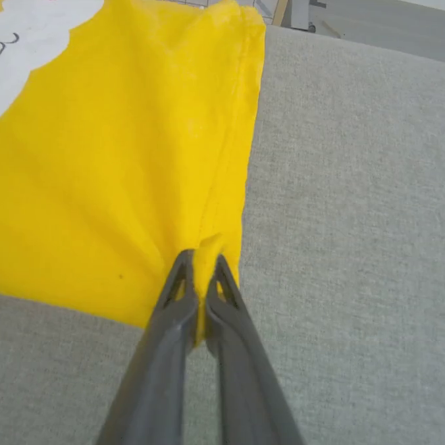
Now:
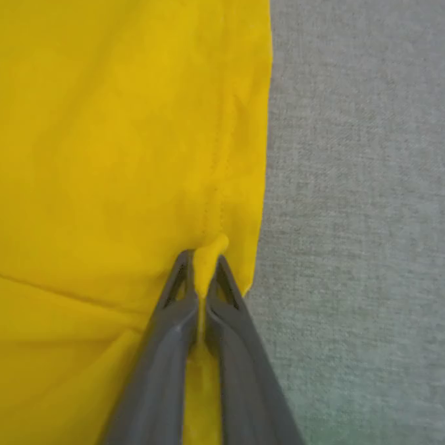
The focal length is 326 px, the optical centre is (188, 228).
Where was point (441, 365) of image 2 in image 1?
[365, 281]
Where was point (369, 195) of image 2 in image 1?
[328, 191]
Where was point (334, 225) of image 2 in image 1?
[307, 204]
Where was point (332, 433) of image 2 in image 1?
[302, 308]
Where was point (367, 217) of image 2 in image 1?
[326, 202]
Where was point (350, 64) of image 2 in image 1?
[321, 123]
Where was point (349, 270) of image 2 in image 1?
[314, 227]
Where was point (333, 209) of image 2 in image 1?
[307, 196]
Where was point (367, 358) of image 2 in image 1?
[323, 272]
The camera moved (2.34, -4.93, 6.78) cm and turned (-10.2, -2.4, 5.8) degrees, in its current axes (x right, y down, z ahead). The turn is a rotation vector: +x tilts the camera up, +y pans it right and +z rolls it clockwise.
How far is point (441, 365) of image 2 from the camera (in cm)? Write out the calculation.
Match in image 1: (365, 281)
Lens distortion: too large to triangulate
Depth ~ 8.8 cm
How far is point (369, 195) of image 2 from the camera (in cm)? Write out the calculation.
Match in image 1: (328, 191)
Lens distortion: small
With the camera's turn undone = (328, 191) rotated by (10.2, 2.4, -5.8) degrees = (343, 113)
Shift in y = 113 - 195 = -82 px
Pixels from centre = 113 - 228 = -115 px
Depth = (focal length * move down - pixels from centre * move ahead) / shift = (326 * (-4.93) - (-115) * 6.78) / (-82) = (-1607.18 - (-779.7)) / (-82) = -827.48 / (-82) = 10.1 cm
